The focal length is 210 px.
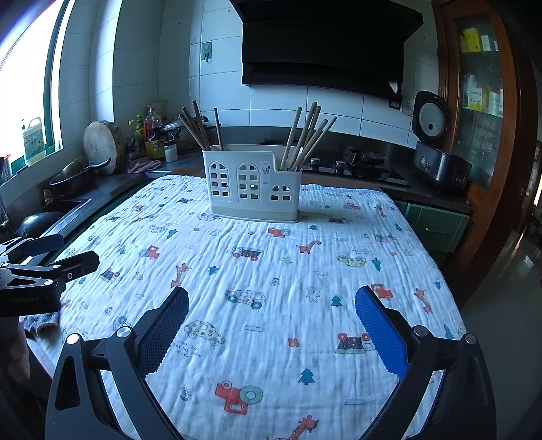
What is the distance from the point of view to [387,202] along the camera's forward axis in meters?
0.526

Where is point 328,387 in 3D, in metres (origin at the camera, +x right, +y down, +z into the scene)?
(0.058, 0.156, 0.159)

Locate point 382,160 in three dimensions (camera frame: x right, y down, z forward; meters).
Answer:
(0.533, -0.331, 0.847)

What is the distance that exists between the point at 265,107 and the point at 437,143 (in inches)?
40.77

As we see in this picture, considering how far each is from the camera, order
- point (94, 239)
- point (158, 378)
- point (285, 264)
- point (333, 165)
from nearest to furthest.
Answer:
point (158, 378) → point (285, 264) → point (94, 239) → point (333, 165)

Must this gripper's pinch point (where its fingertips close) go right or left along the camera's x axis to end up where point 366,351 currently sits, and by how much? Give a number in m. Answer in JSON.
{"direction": "right", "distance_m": 0.109}

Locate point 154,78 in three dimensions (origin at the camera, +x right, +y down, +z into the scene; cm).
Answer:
(-76.7, -101.2, 94.3)

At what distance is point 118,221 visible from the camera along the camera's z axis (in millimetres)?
412

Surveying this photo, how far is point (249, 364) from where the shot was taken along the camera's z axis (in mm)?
184

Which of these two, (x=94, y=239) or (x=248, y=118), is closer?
(x=94, y=239)

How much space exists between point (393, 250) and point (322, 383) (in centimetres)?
28.6

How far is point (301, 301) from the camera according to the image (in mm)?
256

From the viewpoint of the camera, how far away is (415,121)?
2.595 ft

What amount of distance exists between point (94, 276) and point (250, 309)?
28.4 centimetres

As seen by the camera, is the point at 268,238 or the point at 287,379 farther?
the point at 268,238

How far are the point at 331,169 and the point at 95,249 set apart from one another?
0.851 meters

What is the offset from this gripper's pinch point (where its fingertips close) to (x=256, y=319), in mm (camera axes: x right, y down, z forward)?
(-17, 69, 104)

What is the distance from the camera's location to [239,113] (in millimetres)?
1104

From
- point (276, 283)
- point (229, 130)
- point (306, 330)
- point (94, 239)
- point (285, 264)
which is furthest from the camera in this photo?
point (229, 130)

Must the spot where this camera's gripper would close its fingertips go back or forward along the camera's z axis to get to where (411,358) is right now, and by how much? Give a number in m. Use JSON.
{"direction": "back", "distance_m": 0.078}

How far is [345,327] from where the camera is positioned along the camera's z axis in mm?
220

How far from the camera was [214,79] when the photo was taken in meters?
0.990

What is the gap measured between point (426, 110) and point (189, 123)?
1.157 meters

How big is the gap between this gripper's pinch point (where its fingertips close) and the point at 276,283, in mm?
158

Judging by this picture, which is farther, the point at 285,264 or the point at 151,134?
the point at 151,134

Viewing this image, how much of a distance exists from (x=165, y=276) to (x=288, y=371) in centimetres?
22.2

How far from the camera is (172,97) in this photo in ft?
3.512
